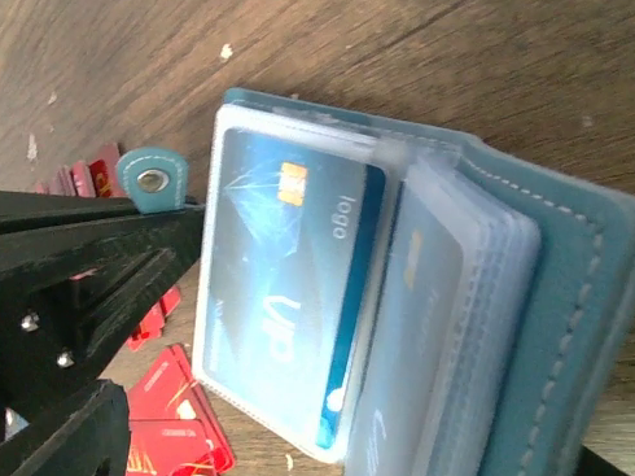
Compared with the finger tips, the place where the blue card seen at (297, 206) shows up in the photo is higher.
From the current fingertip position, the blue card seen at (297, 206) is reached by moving 0.2 cm to the right, 1.8 cm up and 5.5 cm forward.
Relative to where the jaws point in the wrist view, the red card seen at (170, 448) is 11.3 cm down.
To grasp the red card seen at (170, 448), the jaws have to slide left.
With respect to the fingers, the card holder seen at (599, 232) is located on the right.
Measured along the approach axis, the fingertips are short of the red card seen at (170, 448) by 9.0 cm.
